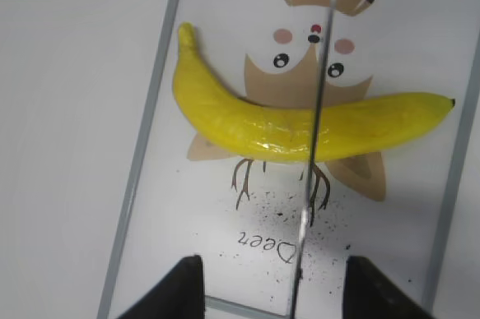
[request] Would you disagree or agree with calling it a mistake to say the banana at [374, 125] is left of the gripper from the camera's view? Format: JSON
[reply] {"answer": "agree"}
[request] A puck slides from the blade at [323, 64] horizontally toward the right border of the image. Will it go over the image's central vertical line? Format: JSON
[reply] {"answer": "no"}
